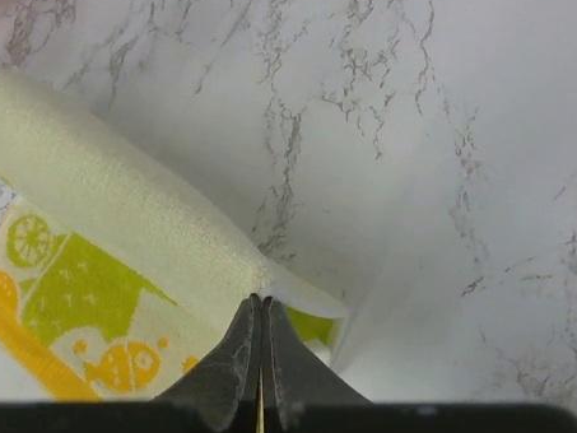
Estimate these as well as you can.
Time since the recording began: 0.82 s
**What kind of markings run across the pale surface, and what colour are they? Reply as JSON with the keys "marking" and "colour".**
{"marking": "marble-like veins", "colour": "grey"}

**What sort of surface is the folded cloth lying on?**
It is lying on a pale, marble-look surface.

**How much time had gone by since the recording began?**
0.82 s

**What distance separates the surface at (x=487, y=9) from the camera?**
28.3 centimetres

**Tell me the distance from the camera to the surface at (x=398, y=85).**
28.6 centimetres

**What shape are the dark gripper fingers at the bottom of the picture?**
They taper upward to a narrow point.

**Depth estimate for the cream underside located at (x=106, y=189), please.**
19.6 centimetres

